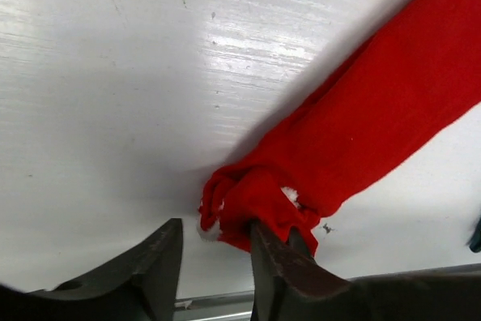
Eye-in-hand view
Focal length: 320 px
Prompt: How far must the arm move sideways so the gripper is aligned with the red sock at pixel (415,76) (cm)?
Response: 8.7 centimeters to the right

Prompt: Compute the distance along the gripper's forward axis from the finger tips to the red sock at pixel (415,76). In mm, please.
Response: 41 millimeters

